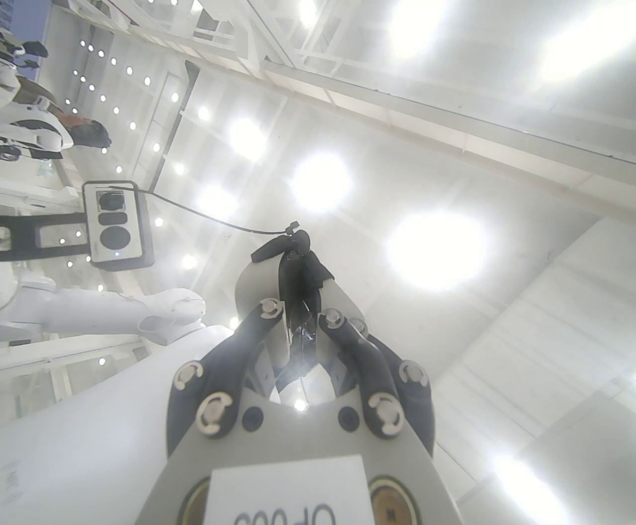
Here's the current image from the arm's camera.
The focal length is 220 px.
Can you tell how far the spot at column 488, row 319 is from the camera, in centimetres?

248.1 cm

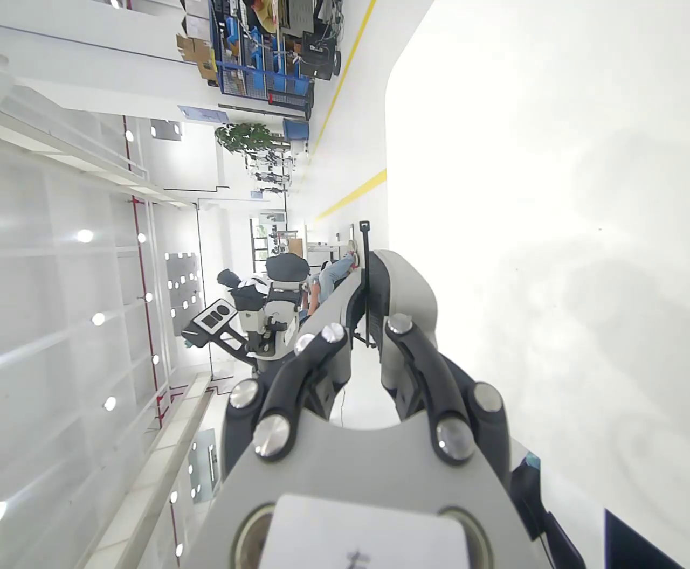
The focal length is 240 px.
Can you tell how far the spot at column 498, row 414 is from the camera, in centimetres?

6.4 cm

